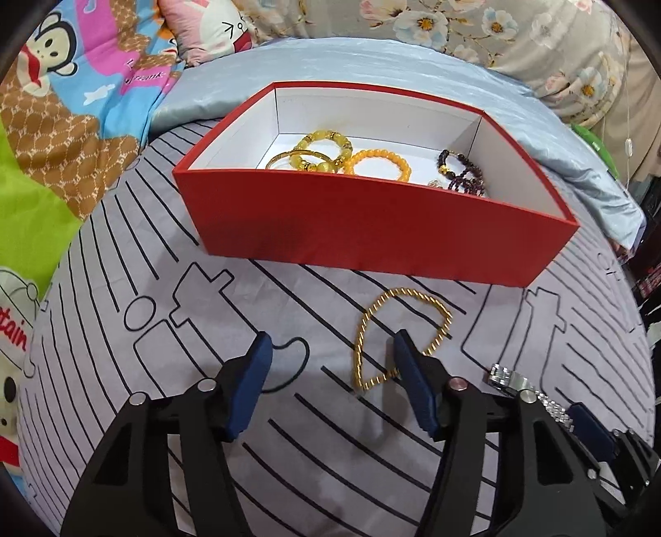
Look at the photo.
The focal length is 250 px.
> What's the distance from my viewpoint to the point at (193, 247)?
15.7 cm
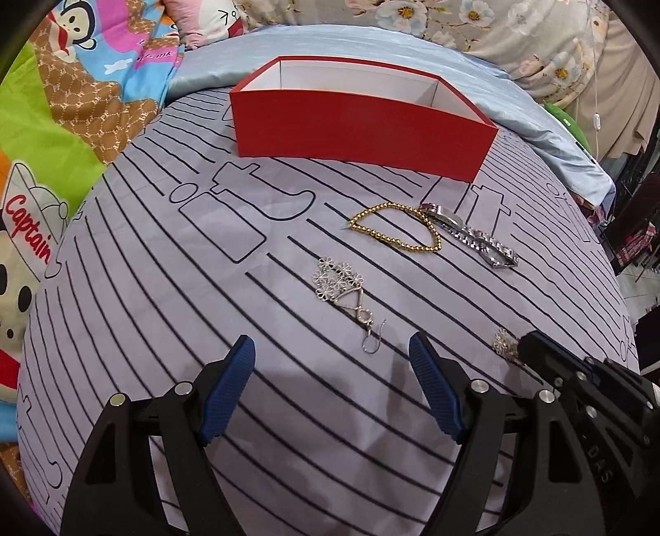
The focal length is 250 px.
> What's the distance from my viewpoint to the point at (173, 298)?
13.2 cm
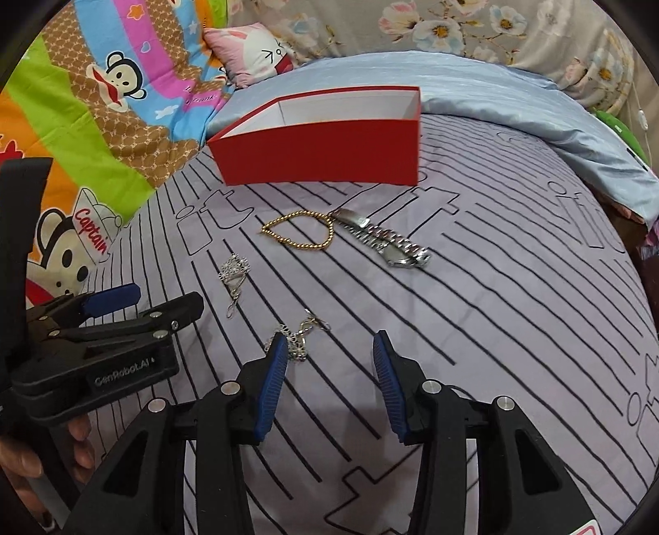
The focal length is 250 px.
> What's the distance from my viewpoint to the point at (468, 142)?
26.7 cm
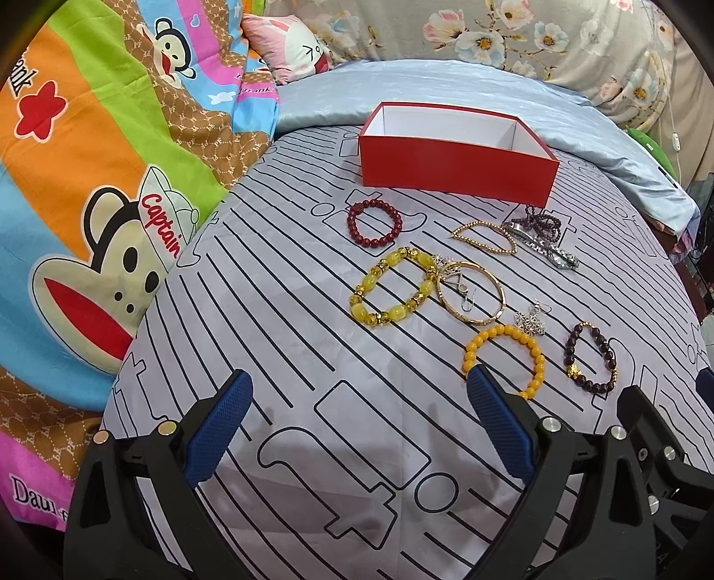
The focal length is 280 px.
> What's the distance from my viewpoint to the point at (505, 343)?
17.7 cm
